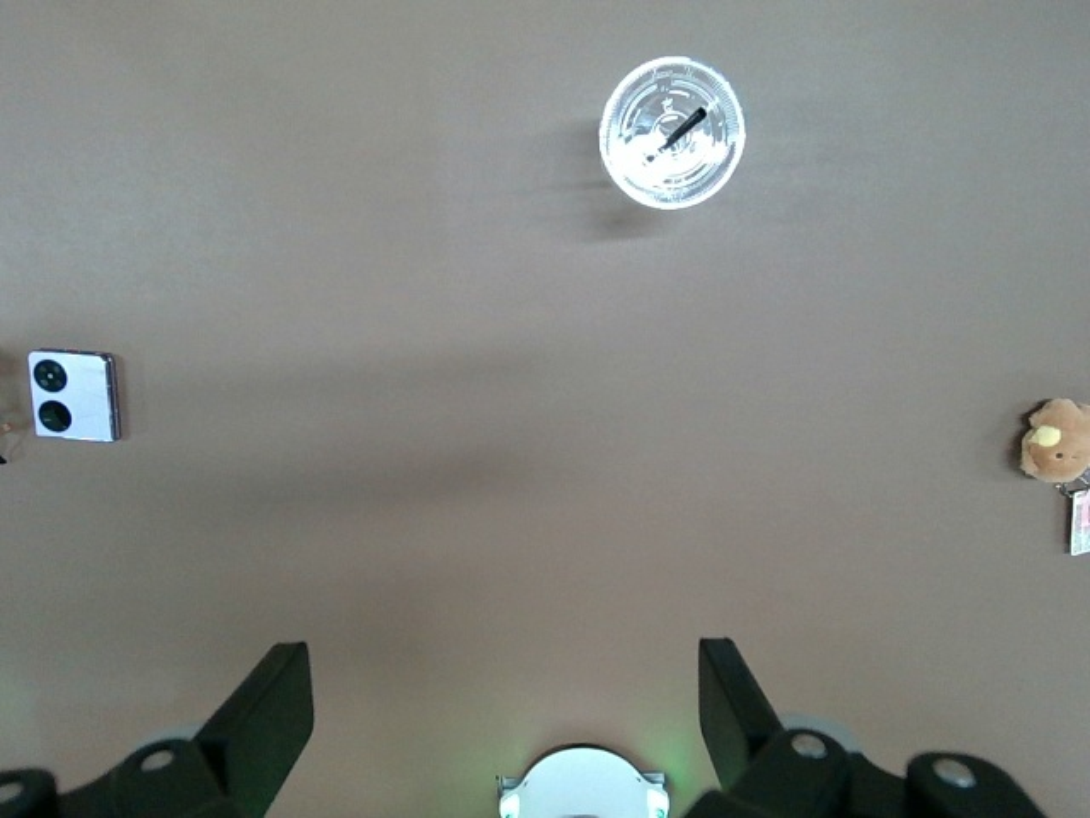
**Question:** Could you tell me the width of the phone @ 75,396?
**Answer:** 8.2 centimeters, roughly.

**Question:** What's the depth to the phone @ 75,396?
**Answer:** About 62.3 centimeters.

